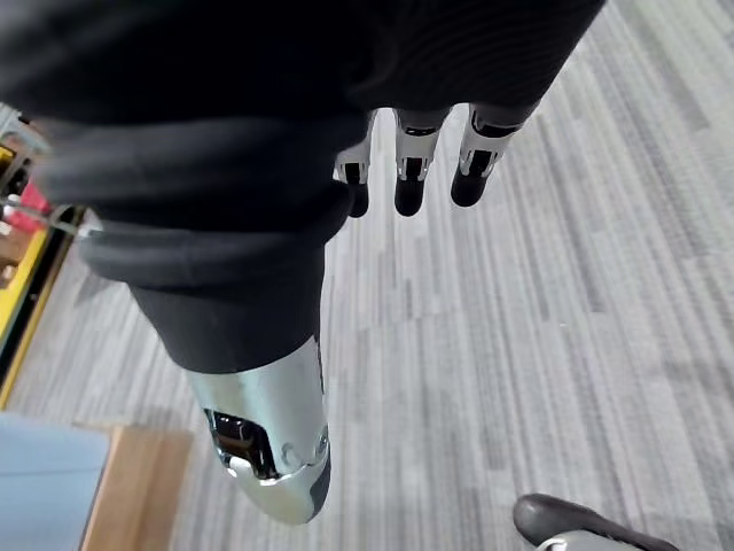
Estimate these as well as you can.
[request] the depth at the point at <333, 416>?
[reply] 0.727 m
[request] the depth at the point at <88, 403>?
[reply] 1.536 m
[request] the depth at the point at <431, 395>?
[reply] 0.617 m
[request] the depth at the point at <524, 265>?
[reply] 0.617 m
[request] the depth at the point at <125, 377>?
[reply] 1.409 m
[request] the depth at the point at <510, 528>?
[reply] 0.477 m
